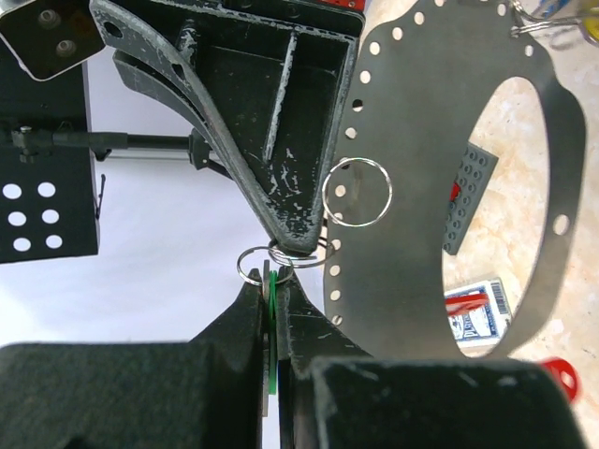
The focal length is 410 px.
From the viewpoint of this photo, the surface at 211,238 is 890 millimeters away.
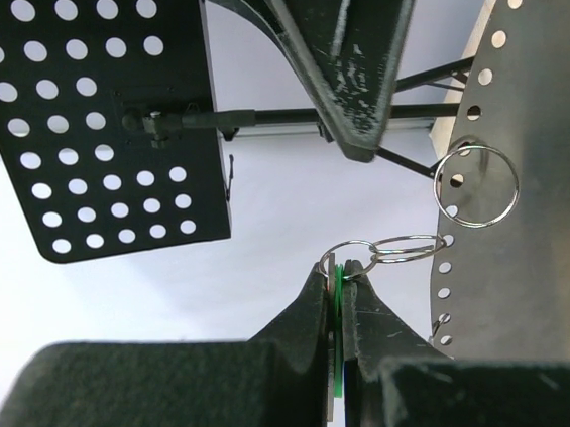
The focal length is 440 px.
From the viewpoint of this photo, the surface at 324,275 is 128 millimeters away.
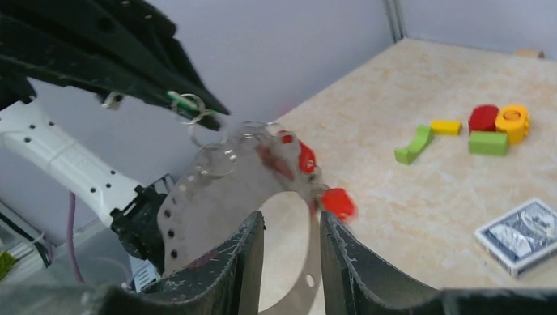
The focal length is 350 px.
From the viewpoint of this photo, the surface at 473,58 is 731 millimeters away.
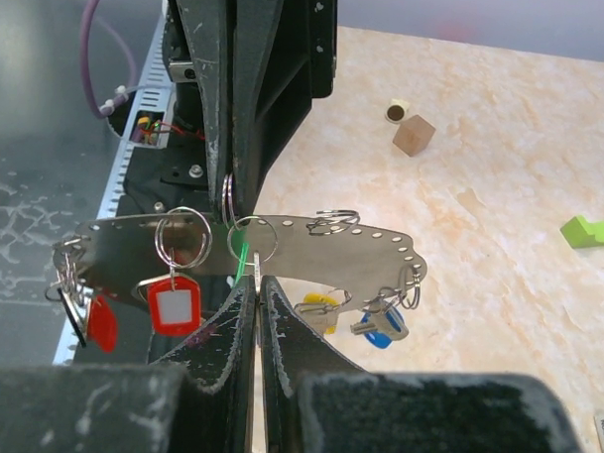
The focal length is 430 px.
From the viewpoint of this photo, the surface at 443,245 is 436 millimeters away.
